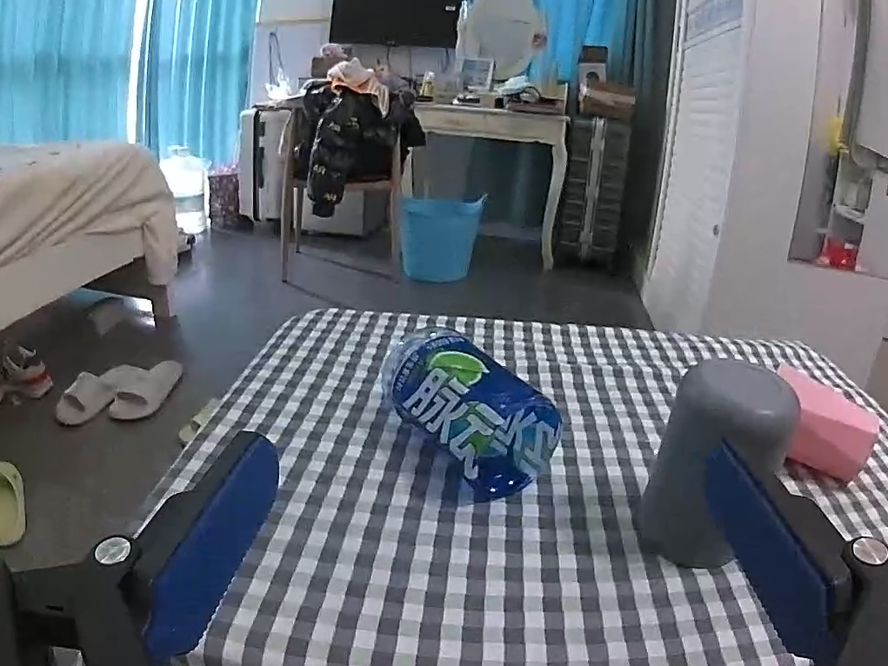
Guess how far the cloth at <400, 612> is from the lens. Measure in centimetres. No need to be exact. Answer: Around 22 cm.
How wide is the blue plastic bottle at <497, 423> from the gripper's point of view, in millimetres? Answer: Around 59 mm.
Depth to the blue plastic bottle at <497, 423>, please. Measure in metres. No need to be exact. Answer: Around 0.28 m.
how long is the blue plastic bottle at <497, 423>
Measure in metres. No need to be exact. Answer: Around 0.12 m.
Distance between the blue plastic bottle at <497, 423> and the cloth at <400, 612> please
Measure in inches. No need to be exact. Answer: Around 4 in.
